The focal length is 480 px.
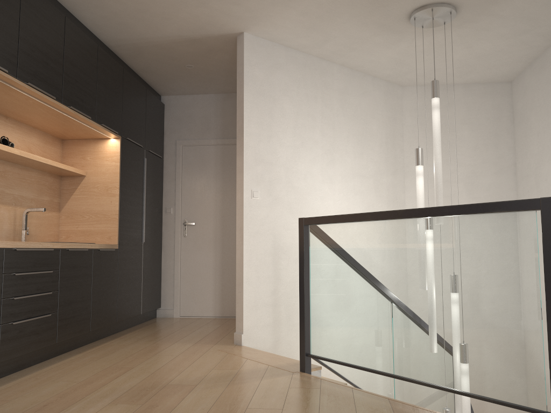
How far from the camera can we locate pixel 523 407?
203 centimetres

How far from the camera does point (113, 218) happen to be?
14.9 ft

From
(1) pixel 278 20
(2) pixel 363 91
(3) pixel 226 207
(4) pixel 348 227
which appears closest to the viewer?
(4) pixel 348 227

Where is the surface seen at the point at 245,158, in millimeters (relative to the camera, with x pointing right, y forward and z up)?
(-261, 4100, 414)

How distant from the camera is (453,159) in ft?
17.9

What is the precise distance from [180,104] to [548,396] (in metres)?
5.09

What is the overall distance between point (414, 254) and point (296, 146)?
221cm

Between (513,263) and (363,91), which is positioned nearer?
(513,263)

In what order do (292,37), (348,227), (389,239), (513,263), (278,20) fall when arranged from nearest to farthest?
(513,263) < (389,239) < (348,227) < (278,20) < (292,37)

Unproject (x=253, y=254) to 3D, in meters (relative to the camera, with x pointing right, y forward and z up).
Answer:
(-0.19, 4.08, -0.41)

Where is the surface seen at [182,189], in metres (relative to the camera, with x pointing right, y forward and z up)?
(-1.12, 5.78, 0.21)

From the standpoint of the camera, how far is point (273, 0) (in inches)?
145

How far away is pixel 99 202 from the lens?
4.58 metres

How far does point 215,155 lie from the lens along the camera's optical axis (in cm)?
577

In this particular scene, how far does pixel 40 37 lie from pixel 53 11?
0.97 feet

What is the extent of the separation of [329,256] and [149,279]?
9.67 ft

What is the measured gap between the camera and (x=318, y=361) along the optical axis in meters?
3.17

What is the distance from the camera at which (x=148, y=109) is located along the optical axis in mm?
5349

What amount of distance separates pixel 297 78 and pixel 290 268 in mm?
1799

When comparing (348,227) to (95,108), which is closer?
(348,227)

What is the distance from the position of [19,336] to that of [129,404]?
43.6 inches

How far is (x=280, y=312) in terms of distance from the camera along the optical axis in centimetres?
422
